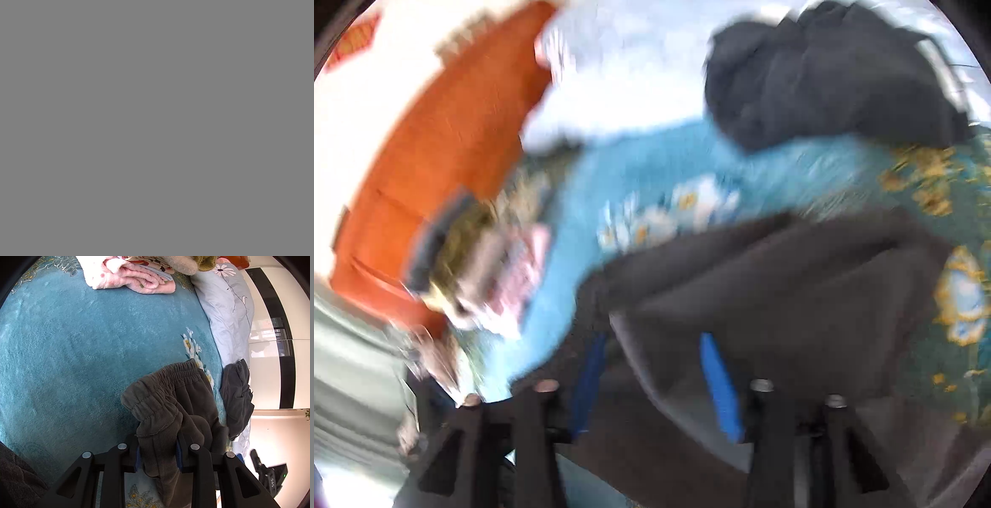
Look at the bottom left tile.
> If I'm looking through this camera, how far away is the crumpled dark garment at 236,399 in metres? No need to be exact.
0.44m from the camera.
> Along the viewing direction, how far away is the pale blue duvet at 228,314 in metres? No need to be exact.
Around 0.38m.
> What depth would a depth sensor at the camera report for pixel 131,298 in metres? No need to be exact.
Approximately 0.18m.
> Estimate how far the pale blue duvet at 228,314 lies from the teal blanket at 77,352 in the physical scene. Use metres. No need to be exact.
Somewhere around 0.58m.
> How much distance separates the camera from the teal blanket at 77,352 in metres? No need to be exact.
0.12m, roughly.
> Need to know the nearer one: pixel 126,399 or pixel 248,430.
pixel 126,399
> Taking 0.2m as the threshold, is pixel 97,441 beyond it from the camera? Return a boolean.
False
